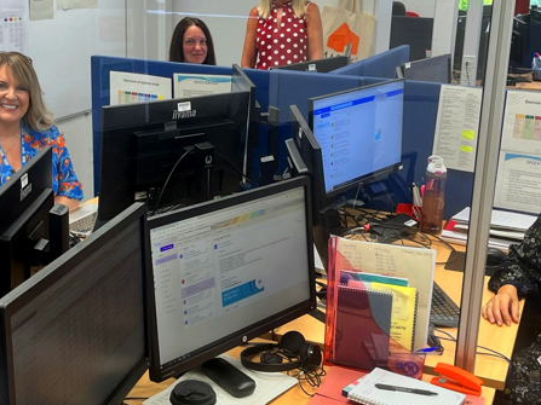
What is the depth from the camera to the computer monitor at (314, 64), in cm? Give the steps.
Edge pixels: (283, 69), (349, 57)
Actual size across the view ≈ 26.5 cm
Apparent size = √((349 - 283)² + (69 - 57)²) = 67 px
Focal length ≈ 820 px
Depth = focal length × actual size / apparent size = 820 × 26.5 / 67 = 324.3 cm
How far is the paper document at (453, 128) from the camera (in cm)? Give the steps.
Edge pixels: (460, 85), (451, 169)
Actual size across the view ≈ 29.4 cm
Apparent size = √((460 - 451)² + (169 - 85)²) = 84 px
Depth = focal length × actual size / apparent size = 820 × 29.4 / 84 = 287.0 cm
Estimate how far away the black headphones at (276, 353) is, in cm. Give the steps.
Edge pixels: (240, 353), (322, 350)
Actual size across the view ≈ 19.2 cm
Apparent size = √((322 - 240)² + (353 - 350)²) = 82 px
Depth = focal length × actual size / apparent size = 820 × 19.2 / 82 = 192.0 cm
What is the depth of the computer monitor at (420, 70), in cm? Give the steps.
Edge pixels: (396, 69), (451, 69)
Actual size across the view ≈ 21.8 cm
Apparent size = 451 - 396 = 55 px
Depth = focal length × actual size / apparent size = 820 × 21.8 / 55 = 325.0 cm
